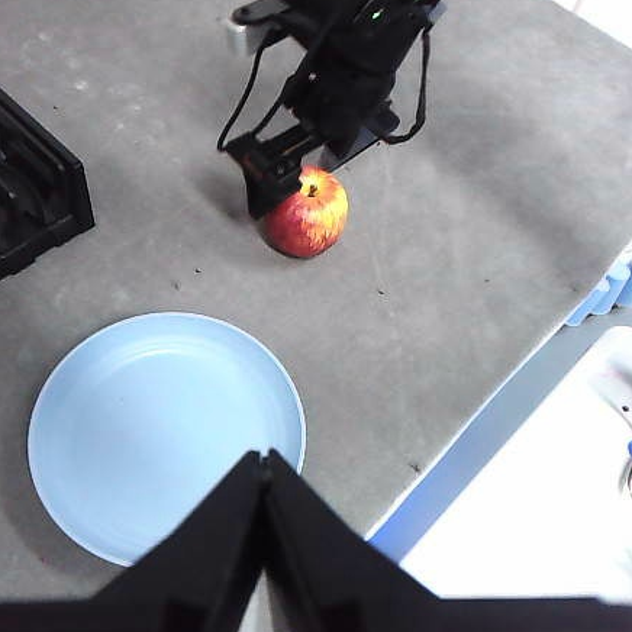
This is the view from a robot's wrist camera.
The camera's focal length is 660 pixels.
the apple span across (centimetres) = 7.7
